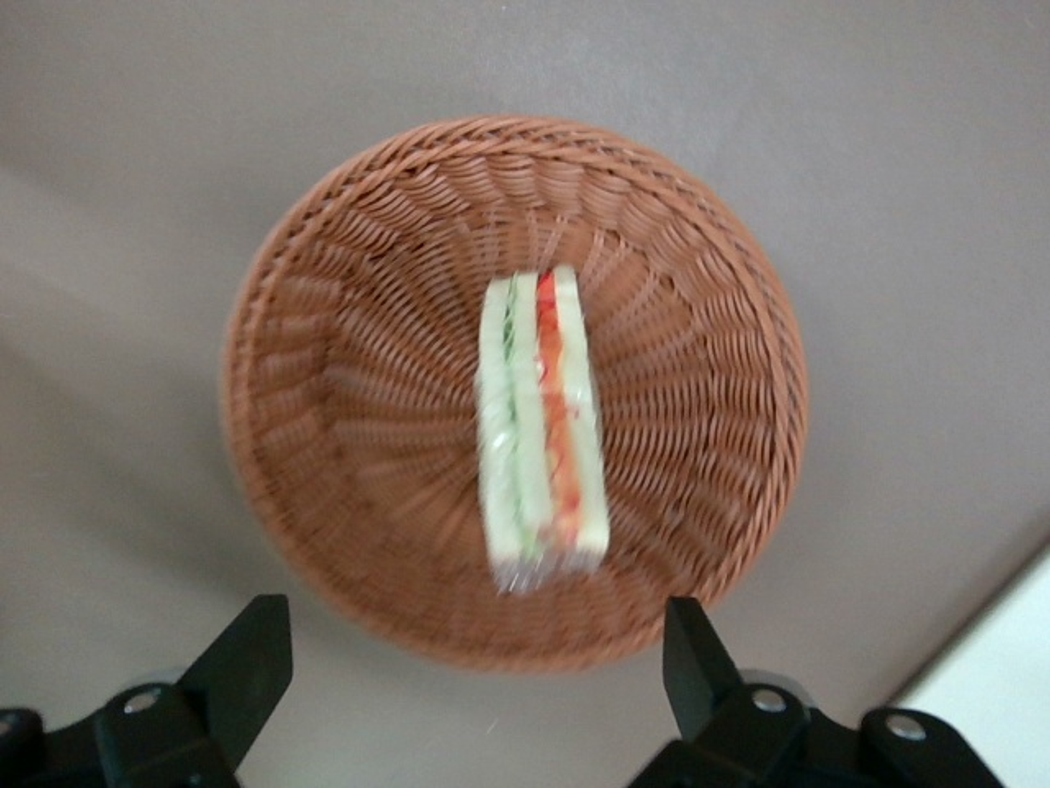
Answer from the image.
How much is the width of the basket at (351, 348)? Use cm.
28.7cm.

